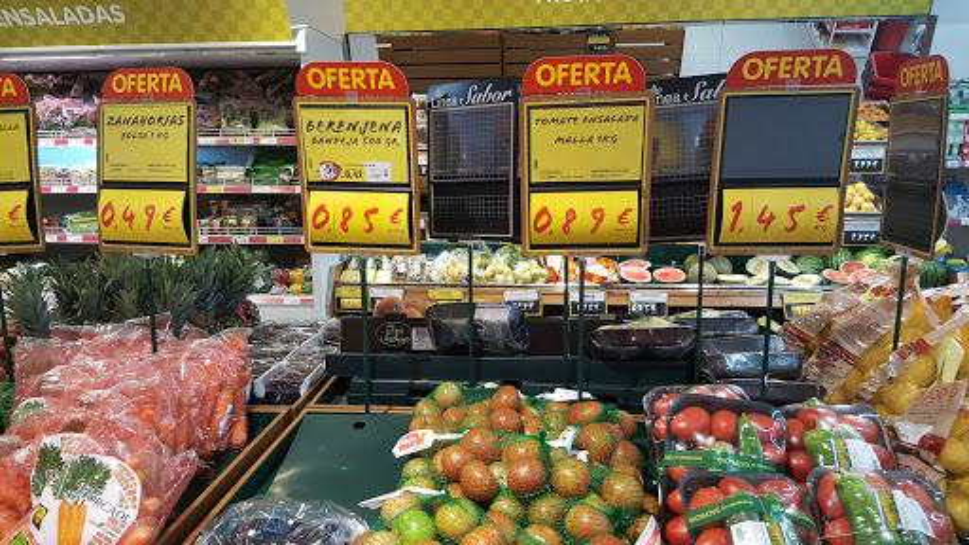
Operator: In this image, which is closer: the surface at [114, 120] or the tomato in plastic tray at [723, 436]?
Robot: tomato in plastic tray at [723, 436]
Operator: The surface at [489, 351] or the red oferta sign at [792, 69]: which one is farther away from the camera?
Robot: surface at [489, 351]
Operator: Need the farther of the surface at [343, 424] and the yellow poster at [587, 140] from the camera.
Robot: surface at [343, 424]
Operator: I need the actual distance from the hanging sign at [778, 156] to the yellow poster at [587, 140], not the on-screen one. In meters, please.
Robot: 0.3
